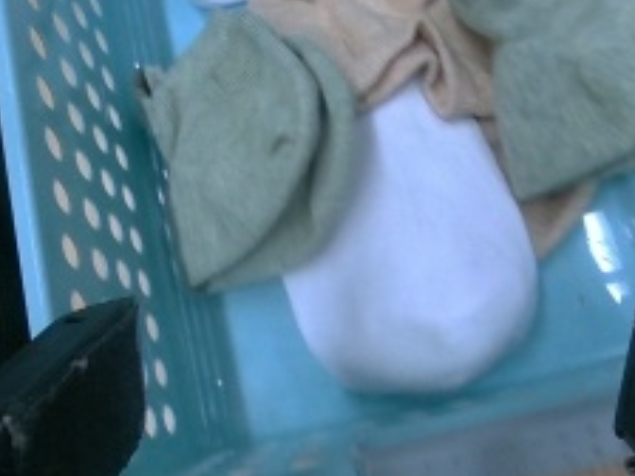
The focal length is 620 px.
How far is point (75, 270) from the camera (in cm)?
15.7
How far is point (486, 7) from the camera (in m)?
0.185
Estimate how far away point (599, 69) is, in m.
0.184
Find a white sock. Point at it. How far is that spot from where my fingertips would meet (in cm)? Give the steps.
Where the fingertips would meet: at (367, 352), depth ≈ 11.2 cm
White sock: at (415, 293), depth ≈ 19.3 cm
Forward = object depth − fingertip depth = 19.3 − 11.2 = 8.1 cm
Right of the fingertips ≈ 2.1 cm
Down from the fingertips ≈ -1.3 cm
Total distance = √(forward² + right² + down²) = √(8.1² + 2.1² + (-1.3)²) = 8.5 cm
